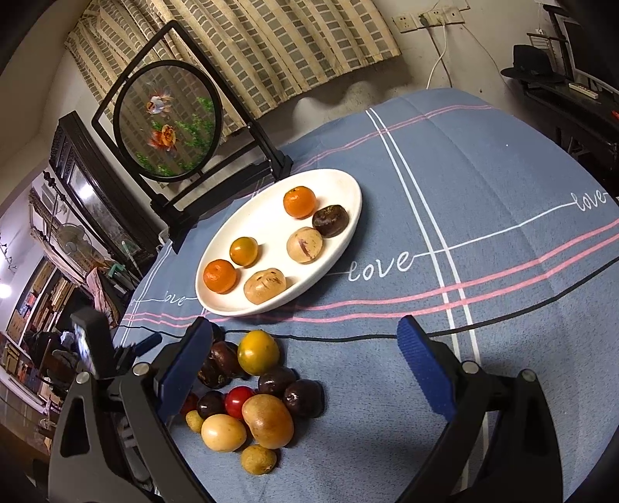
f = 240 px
**Estimate how far from the lens the table at pixel (484,194) is. Reply in plain English.**
Estimated at 18.2 centimetres.

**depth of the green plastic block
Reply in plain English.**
I can't tell, because I don't see any green plastic block.

**Find a round framed goldfish screen and give the pixel.**
(170,120)

